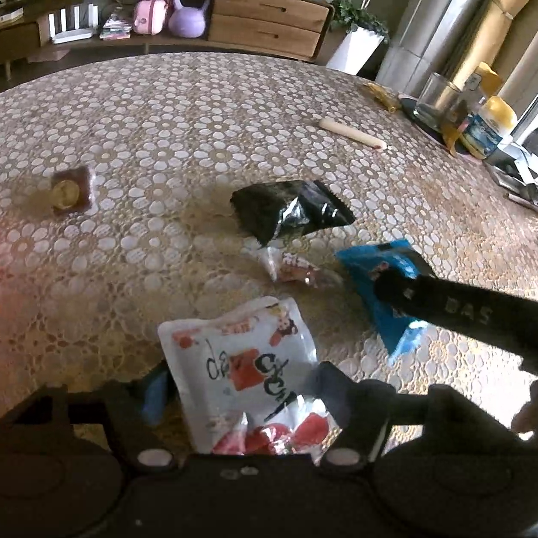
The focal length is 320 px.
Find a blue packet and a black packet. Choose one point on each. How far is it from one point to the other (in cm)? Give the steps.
Blue packet: pixel (367, 274), depth: about 19.1 cm
Black packet: pixel (291, 209), depth: about 19.8 cm
Gap across the image: about 6.3 cm
Depth gap = 19.8 - 19.1 = 0.7 cm
Straight-line distance = sqrt(gap across the image^2 + depth gap^2) = sqrt(6.3^2 + 0.7^2) = 6.3 cm
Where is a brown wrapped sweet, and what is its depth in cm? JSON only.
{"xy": [71, 190], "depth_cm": 18.1}
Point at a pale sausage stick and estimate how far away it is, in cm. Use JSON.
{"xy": [351, 132], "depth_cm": 30.4}
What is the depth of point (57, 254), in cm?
18.4
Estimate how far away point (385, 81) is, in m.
1.328
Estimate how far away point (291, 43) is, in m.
1.144
